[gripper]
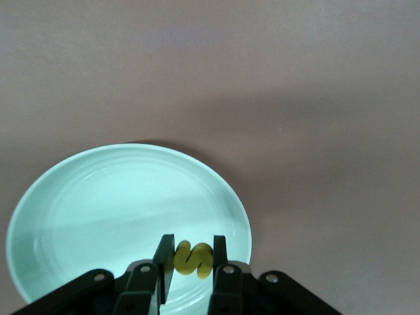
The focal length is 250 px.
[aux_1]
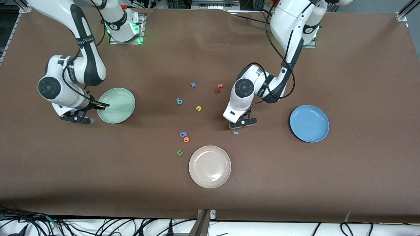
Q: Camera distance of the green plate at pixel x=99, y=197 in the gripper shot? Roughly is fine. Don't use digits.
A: Twenty-two centimetres
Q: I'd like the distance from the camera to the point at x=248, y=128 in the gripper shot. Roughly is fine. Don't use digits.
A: Twenty-two centimetres
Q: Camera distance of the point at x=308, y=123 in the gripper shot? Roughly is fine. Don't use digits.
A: Twenty-three centimetres
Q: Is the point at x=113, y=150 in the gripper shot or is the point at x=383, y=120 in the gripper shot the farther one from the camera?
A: The point at x=383, y=120 in the gripper shot
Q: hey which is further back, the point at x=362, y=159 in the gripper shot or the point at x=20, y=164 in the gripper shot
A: The point at x=362, y=159 in the gripper shot
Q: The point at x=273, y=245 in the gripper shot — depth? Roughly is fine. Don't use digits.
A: Twenty-six centimetres
